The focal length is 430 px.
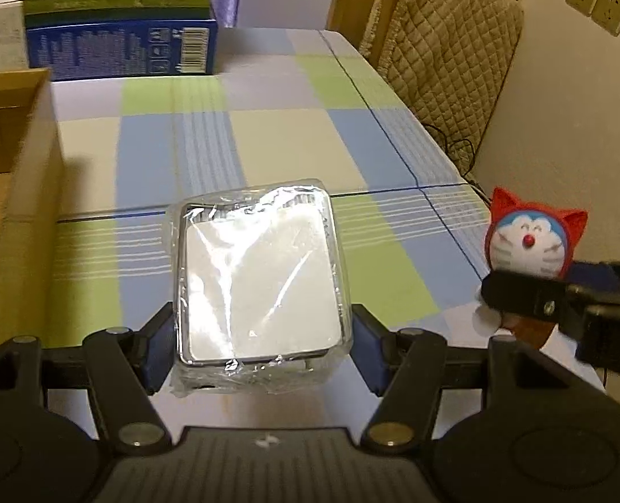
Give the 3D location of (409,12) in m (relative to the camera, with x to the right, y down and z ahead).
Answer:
(0.210, -0.470, 0.743)

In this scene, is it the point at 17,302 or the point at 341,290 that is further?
the point at 17,302

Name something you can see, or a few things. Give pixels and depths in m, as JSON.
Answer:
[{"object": "checked tablecloth", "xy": [279, 132], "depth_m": 0.540}, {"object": "open cardboard box", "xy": [32, 167], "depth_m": 0.278}, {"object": "flat rectangular package", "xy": [261, 281], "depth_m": 0.145}, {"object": "quilted cover", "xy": [445, 41], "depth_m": 0.821}]

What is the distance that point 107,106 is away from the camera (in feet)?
1.64

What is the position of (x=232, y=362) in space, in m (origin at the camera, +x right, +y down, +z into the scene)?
(-0.025, 0.036, 0.135)

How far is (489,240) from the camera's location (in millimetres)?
196

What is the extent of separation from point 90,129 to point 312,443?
20.41 inches

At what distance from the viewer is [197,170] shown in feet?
1.52

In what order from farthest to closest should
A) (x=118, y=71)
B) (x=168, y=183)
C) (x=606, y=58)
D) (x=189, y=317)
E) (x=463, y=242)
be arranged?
(x=606, y=58)
(x=118, y=71)
(x=463, y=242)
(x=168, y=183)
(x=189, y=317)

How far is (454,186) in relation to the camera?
556mm

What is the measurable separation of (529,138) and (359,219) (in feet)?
2.39

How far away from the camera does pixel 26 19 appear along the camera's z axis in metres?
0.42

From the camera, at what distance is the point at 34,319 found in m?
0.27

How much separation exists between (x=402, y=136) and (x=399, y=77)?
324mm

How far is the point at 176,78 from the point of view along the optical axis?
57.2 cm

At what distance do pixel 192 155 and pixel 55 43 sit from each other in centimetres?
27.4

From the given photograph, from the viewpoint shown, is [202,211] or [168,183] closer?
[202,211]

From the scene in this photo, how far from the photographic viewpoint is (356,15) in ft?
2.57
